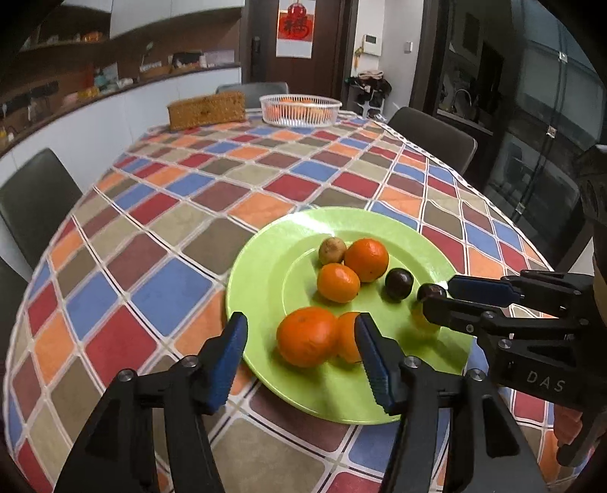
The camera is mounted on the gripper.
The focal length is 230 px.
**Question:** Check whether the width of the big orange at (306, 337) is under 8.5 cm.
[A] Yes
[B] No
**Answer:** A

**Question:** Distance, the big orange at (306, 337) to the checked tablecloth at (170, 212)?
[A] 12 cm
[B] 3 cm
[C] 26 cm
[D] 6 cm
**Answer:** C

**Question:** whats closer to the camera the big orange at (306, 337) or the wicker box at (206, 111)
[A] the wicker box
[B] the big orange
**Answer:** B

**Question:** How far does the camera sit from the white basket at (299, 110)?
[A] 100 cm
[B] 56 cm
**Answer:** B

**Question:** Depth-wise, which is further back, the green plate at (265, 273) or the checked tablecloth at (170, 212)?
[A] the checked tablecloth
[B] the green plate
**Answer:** A

